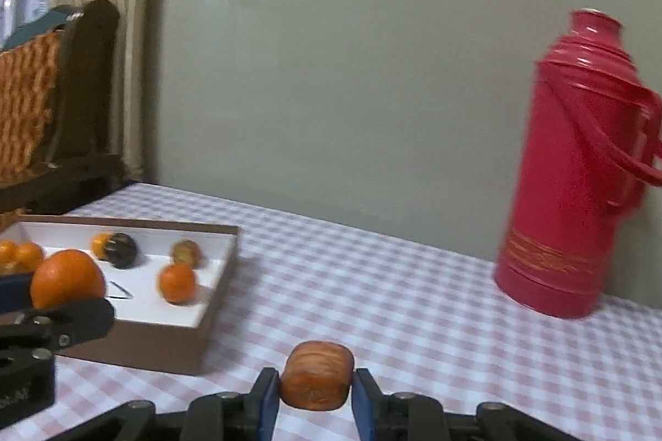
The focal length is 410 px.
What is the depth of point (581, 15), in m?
0.319
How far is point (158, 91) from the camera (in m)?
0.718
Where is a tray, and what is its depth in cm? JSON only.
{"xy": [159, 336], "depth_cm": 27.9}
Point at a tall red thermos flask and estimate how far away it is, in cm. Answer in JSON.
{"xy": [564, 254], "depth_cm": 39.7}
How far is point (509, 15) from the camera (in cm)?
43.1
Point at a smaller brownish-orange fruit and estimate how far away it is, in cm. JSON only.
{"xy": [177, 284], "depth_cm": 36.9}
